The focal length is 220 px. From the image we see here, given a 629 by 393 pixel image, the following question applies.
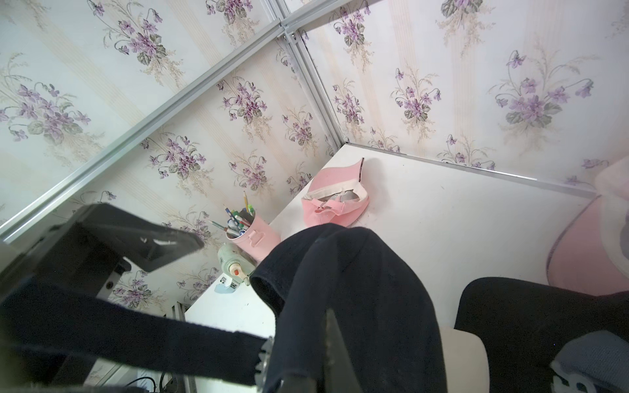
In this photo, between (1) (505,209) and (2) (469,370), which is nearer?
(2) (469,370)

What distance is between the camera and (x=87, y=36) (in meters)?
0.44

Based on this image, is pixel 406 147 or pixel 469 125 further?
pixel 406 147

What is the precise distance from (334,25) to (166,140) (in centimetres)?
49.8

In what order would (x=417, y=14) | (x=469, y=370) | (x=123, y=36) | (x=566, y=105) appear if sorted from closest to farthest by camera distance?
1. (x=469, y=370)
2. (x=566, y=105)
3. (x=417, y=14)
4. (x=123, y=36)

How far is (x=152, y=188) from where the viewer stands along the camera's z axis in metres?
0.57

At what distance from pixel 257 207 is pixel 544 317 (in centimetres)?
68.9

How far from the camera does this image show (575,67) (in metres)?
0.31

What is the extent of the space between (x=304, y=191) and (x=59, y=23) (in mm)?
617

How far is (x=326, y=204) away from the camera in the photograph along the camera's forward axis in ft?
1.61

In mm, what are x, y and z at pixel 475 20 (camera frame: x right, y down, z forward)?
(256, -263, 354)

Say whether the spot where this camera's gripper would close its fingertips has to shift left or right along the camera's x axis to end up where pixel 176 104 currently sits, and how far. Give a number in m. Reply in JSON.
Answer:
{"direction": "left", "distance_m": 0.334}

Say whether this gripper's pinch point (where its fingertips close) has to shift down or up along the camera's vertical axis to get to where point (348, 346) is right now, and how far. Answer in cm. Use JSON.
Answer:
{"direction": "down", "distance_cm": 2.3}

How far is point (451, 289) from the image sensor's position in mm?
363

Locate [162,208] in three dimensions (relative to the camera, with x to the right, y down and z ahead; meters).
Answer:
(-0.416, 0.033, 0.593)

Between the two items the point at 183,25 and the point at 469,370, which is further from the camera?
the point at 183,25

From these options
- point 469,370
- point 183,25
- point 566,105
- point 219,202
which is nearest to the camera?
point 469,370

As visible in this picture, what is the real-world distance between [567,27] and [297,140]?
0.62 m

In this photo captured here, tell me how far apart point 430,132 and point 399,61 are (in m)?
0.17

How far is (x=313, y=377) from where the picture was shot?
0.06m

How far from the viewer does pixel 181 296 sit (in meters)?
0.69

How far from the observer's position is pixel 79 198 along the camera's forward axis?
1.611 ft

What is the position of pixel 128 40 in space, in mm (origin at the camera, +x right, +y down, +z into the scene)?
(-403, -309, 470)

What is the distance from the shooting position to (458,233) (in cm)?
41.5

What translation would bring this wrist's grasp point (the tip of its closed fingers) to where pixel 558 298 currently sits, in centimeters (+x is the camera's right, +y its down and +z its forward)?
(25.9, 5.3, 14.0)

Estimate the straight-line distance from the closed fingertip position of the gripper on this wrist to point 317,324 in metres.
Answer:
0.02

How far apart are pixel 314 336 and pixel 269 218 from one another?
737mm
